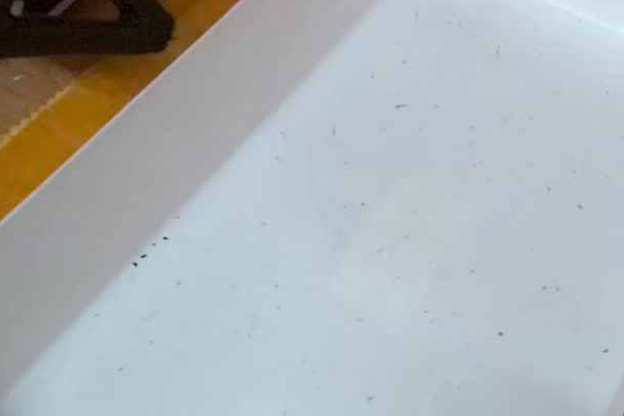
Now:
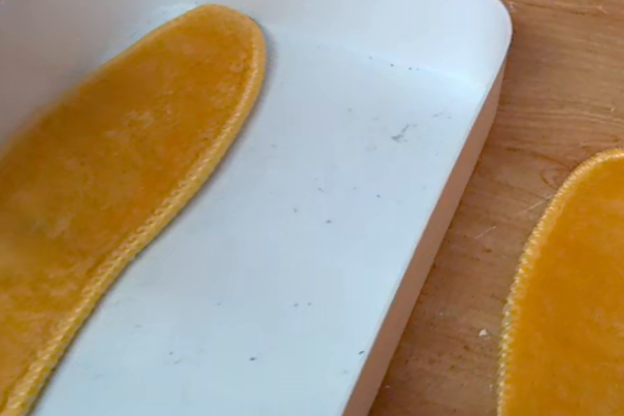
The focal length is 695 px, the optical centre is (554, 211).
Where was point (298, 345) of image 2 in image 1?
[547, 332]
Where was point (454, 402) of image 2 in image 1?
out of view
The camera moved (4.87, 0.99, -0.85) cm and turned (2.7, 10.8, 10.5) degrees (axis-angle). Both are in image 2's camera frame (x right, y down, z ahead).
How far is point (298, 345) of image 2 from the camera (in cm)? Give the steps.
Match in image 1: (547, 332)
Lens distortion: small, but non-square pixels can throw off triangulation
Depth ≈ 23.2 cm
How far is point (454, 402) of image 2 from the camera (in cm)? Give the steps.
Match in image 1: out of view, so can't triangulate
Depth ≈ 22.6 cm
